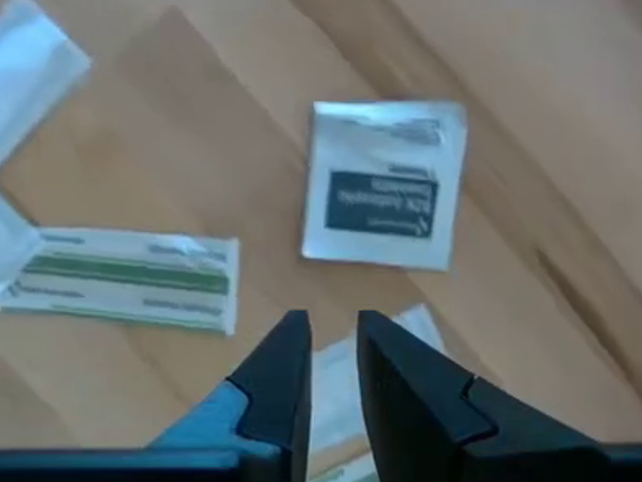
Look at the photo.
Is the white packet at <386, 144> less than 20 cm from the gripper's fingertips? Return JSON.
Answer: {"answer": true}
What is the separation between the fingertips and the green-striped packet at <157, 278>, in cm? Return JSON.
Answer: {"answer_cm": 10.1}
